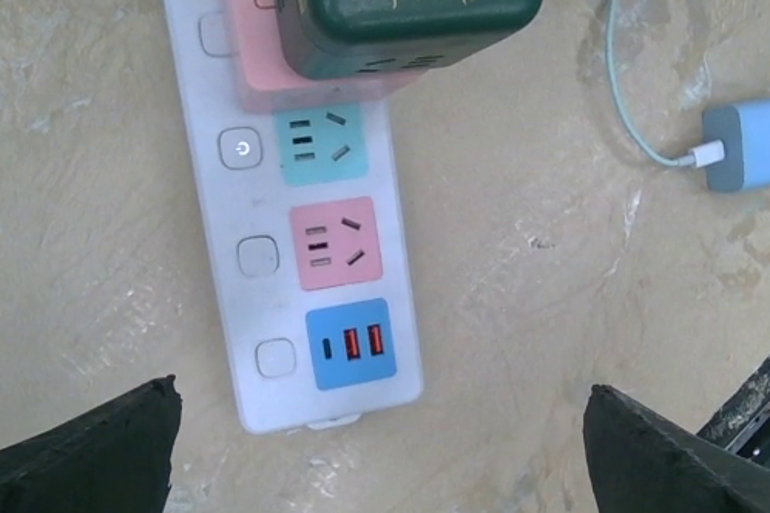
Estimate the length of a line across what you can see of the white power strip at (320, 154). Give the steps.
True size ~ 7.6 cm
Opposite edges: (196, 177), (391, 142)
Size in the image = sqrt((391 - 196)**2 + (177 - 142)**2) = 198 px
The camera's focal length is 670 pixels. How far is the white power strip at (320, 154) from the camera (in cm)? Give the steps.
Depth = focal length * true size / size in the image = 670 * 7.6 / 198 = 25.7 cm
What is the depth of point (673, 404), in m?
0.352
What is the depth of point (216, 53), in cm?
24.5
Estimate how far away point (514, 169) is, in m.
0.312
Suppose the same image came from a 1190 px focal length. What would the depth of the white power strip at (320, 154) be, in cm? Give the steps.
Depth = focal length * true size / size in the image = 1190 * 7.6 / 198 = 45.7 cm
